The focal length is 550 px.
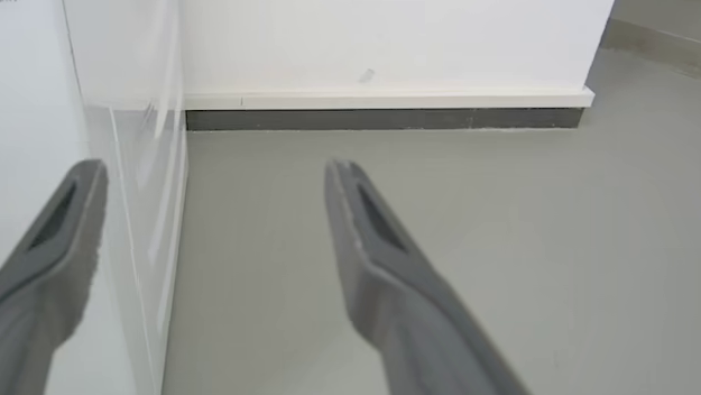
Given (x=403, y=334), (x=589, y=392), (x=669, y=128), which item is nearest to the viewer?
(x=403, y=334)

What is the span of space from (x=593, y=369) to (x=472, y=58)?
0.499 metres

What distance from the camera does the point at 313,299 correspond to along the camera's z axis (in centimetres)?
73.1

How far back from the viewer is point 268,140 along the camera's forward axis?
986 millimetres

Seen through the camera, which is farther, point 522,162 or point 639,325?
point 522,162

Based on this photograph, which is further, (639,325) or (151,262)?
(639,325)

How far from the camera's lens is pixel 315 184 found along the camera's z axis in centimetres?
90.4

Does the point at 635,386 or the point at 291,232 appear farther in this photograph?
the point at 291,232

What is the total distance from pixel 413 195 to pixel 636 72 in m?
0.664

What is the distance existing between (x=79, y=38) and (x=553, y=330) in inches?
25.67

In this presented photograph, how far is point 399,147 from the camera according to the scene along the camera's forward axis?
1006 millimetres

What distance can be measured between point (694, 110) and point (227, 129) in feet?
2.834

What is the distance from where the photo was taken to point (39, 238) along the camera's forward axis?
0.272 ft

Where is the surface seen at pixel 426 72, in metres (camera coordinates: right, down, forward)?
(0.124, -0.211, 0.974)

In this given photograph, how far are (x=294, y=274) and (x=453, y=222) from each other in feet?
0.838

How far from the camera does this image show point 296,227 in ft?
2.706

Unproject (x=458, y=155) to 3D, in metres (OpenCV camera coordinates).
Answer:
(0.174, -0.073, 0.999)

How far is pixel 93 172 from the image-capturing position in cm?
9.6

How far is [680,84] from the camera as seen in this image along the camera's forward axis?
49.52 inches

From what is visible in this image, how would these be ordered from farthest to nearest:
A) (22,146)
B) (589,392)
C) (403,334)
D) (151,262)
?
(589,392)
(151,262)
(22,146)
(403,334)

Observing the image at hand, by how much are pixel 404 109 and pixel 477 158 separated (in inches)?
5.63

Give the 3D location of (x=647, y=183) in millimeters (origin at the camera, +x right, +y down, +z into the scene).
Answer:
(447, -26, 988)

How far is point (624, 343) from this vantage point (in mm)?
741
